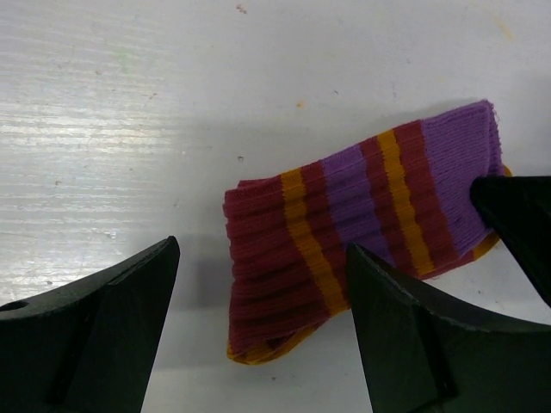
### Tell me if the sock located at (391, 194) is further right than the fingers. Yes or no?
Yes

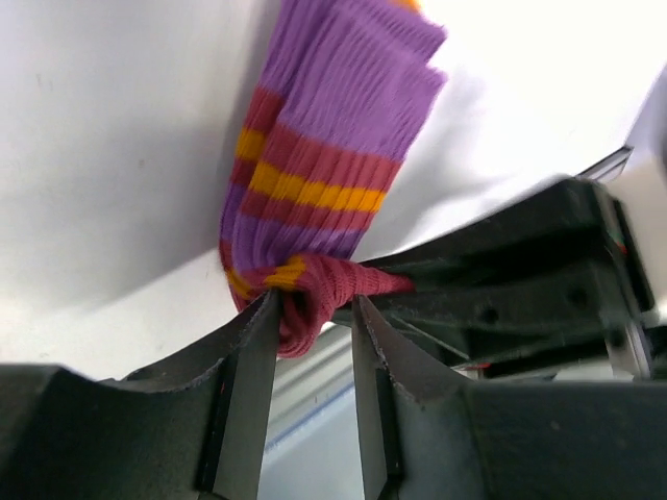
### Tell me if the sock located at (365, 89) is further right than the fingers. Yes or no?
Yes

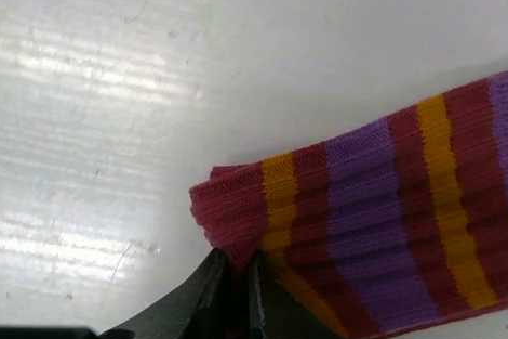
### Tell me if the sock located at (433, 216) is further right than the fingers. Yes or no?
Yes

